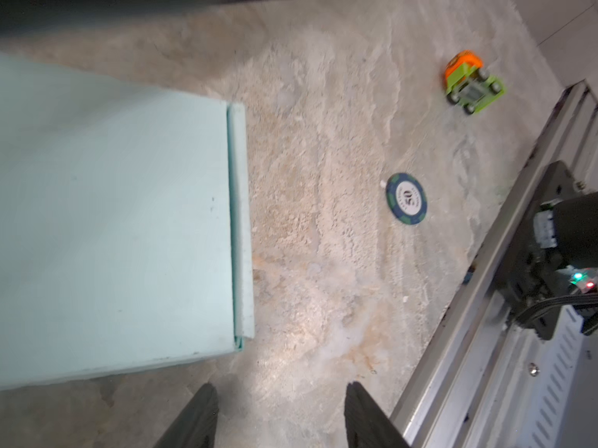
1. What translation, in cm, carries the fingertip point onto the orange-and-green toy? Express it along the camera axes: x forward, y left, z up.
(15.0, -18.5, 19.1)
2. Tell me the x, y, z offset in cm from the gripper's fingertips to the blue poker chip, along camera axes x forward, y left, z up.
(11.3, -10.1, 9.0)
